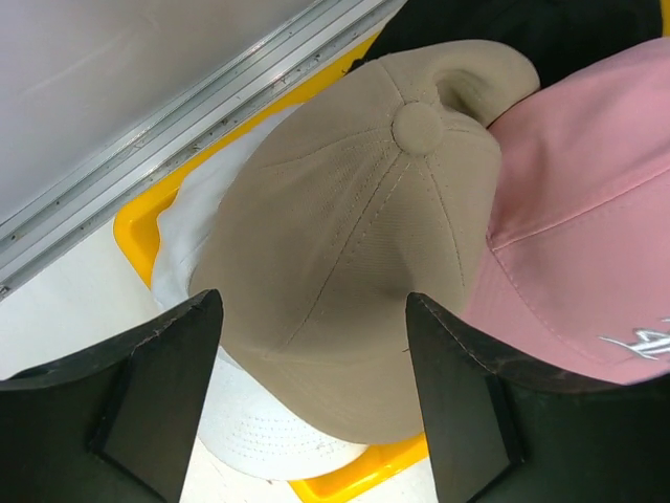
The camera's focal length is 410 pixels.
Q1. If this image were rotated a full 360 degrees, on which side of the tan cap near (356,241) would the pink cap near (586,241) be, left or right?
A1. Right.

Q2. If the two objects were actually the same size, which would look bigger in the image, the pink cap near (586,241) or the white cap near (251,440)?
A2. The pink cap.

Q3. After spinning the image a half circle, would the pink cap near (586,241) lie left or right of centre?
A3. Left.

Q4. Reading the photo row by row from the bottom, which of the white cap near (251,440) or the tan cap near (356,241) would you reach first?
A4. The white cap.

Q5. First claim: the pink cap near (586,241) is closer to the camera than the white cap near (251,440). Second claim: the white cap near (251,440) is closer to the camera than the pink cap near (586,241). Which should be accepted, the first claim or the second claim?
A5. The first claim.

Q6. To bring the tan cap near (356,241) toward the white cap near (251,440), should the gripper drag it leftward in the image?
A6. Yes.

